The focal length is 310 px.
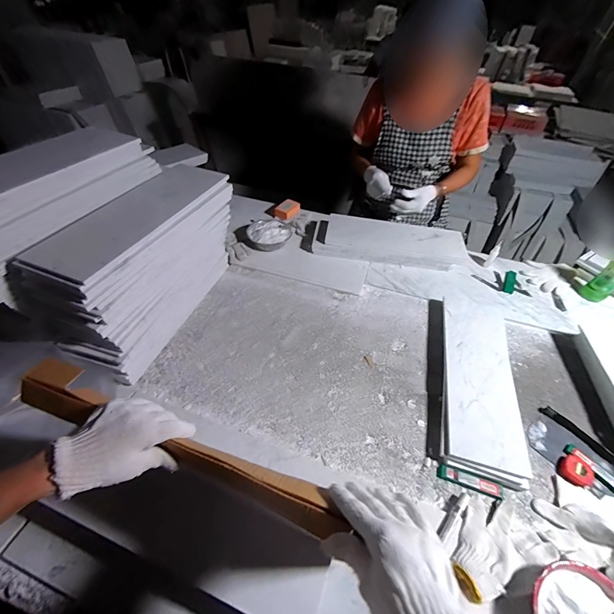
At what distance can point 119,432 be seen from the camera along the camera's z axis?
13.76 inches

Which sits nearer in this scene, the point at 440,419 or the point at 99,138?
the point at 440,419

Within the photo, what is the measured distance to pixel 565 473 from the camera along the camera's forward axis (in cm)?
62.1

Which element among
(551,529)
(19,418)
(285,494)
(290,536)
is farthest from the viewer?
(19,418)

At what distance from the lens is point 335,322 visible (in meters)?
0.87

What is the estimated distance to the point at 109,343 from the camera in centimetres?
61.5

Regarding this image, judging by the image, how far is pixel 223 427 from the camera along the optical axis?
652mm

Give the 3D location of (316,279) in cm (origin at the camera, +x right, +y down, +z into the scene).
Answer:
(3.0, -8.7, 98.4)

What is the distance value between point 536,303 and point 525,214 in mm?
1175

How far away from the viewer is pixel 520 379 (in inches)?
30.60

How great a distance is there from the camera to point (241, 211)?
1264mm

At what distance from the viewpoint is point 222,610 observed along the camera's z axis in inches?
18.15

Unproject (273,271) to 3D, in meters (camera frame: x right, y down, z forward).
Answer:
(-0.111, -0.116, 1.013)

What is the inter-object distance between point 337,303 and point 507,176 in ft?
5.88

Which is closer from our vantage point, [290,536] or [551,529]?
[290,536]

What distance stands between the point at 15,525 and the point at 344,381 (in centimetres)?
64.9

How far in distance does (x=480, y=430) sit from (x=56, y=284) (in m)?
0.85

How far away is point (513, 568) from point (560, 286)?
86.2 cm

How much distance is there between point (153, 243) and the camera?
25.06 inches

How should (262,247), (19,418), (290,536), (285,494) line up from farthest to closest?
(262,247) > (19,418) > (290,536) > (285,494)

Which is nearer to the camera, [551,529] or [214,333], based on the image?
[551,529]

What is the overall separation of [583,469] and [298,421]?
1.904ft

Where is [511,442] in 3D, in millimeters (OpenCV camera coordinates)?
(414, 275, 625)
